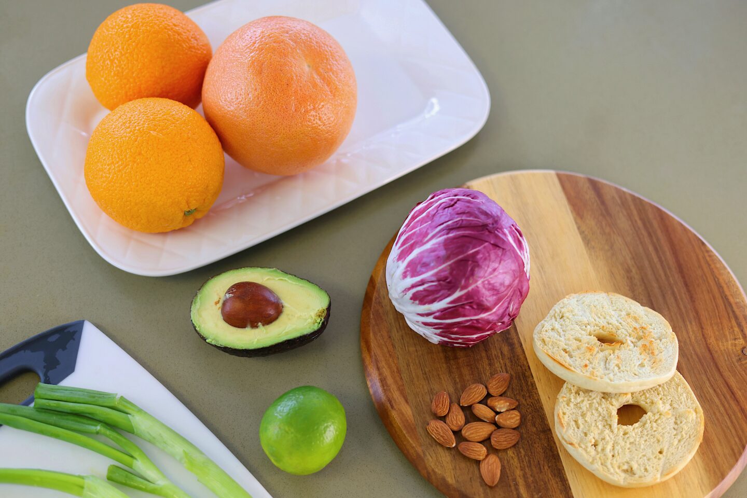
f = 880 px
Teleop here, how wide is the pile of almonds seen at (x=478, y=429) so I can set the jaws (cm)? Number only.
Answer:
6.7
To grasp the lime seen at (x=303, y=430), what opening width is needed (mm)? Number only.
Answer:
55
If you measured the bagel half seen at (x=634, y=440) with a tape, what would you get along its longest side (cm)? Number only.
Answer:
10.3
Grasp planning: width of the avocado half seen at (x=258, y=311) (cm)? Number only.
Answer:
6.3
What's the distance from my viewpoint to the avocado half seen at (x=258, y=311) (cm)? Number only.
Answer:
63.0
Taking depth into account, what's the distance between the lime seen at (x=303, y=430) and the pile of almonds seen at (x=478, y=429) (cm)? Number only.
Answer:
13.1
